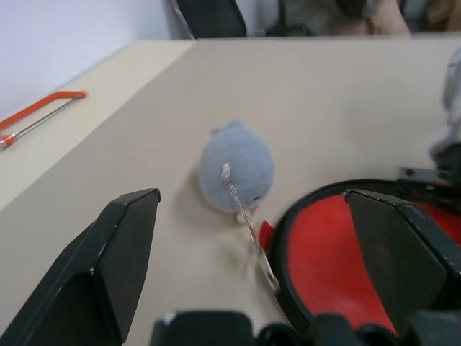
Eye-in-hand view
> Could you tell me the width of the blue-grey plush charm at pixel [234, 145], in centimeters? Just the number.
7.3
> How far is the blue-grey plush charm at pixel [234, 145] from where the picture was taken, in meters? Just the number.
0.260
